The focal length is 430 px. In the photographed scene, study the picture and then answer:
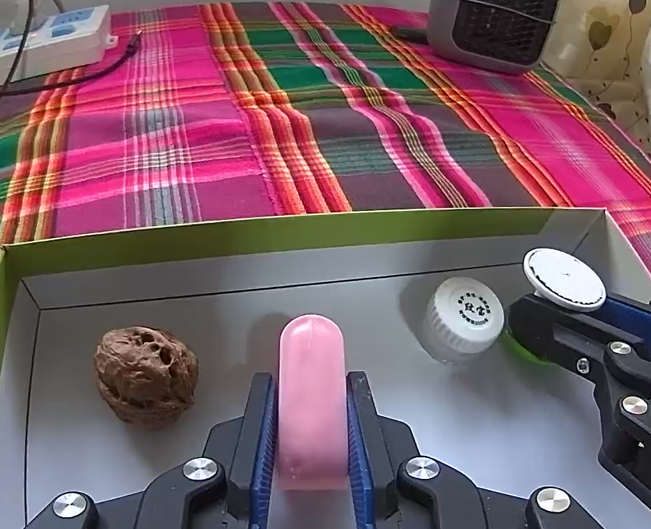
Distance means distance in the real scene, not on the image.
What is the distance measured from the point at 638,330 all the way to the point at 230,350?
0.144 meters

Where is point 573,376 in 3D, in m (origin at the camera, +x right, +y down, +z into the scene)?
(0.101, 0.044, 0.148)

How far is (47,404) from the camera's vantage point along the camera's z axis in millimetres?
110

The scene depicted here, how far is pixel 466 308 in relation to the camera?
13.8cm

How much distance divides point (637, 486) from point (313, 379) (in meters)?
0.087

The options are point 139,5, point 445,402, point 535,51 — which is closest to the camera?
point 445,402

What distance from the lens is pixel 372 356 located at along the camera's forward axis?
0.143 meters

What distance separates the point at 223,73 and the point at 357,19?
0.189 metres

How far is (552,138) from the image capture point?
0.915 ft

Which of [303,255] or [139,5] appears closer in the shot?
[303,255]

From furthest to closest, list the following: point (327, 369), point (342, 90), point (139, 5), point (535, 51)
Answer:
1. point (139, 5)
2. point (535, 51)
3. point (342, 90)
4. point (327, 369)

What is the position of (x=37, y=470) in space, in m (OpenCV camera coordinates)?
(-0.086, 0.062, 0.096)

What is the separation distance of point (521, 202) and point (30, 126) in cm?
28.3

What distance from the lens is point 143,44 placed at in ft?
0.927

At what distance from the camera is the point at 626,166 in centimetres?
28.5

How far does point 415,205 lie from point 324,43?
19.6 cm

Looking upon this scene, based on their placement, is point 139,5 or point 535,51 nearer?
point 535,51

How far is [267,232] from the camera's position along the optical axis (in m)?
0.131

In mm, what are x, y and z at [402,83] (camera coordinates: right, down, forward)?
(56, -130, 286)

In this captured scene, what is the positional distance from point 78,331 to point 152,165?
9.2 centimetres

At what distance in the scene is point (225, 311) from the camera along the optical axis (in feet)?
0.472

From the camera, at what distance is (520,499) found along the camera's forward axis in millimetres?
69

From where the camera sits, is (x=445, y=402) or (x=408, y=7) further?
(x=408, y=7)
